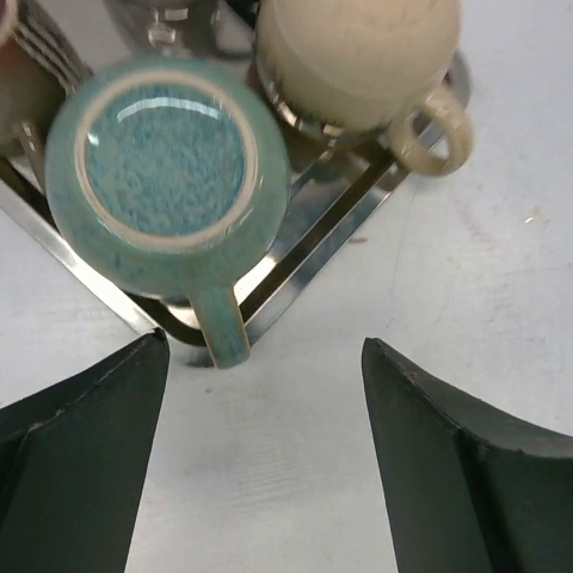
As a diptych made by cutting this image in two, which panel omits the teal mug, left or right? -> Right
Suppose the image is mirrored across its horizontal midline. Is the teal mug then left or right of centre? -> Left
